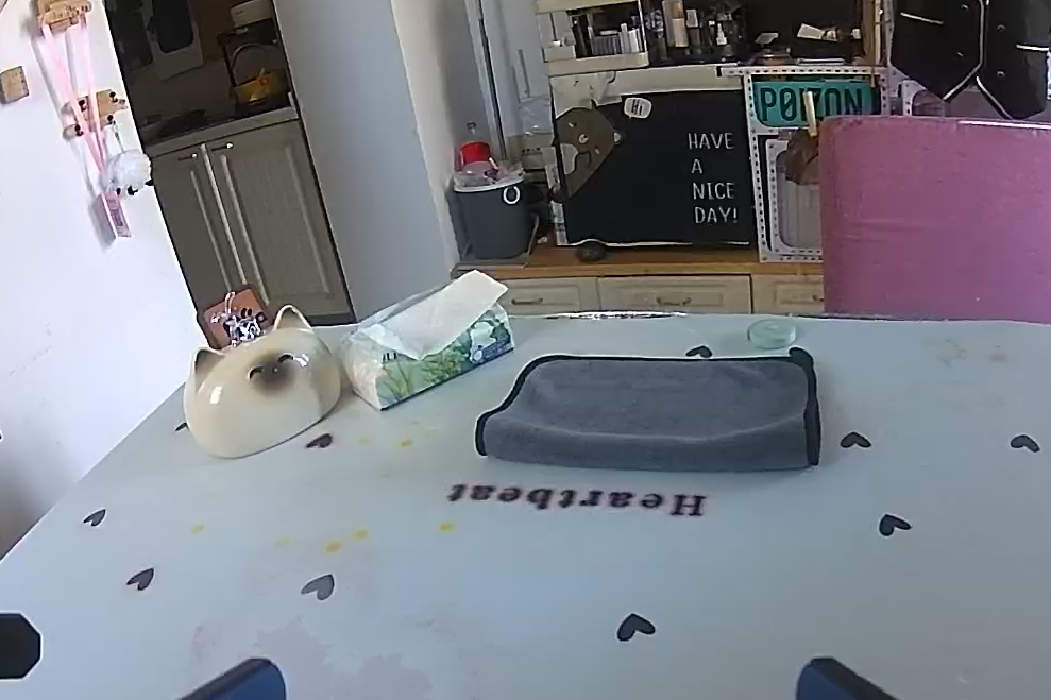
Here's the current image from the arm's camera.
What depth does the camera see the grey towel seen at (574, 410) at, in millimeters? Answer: 739 millimeters
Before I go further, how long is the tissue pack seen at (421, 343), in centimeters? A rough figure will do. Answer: 18 centimeters
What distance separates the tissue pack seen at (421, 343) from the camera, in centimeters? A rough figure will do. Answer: 81 centimeters
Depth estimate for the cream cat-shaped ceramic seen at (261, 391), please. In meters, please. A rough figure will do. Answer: 0.77 meters
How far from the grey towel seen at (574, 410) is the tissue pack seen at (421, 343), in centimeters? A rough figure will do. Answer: 19 centimeters
